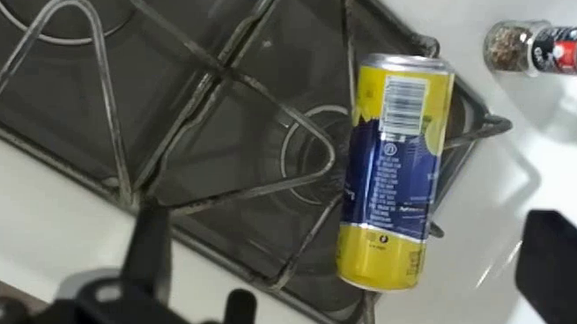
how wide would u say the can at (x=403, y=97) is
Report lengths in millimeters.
around 55 millimeters
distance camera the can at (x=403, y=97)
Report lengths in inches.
around 14.9 inches
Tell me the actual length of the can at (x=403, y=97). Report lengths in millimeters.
around 145 millimeters
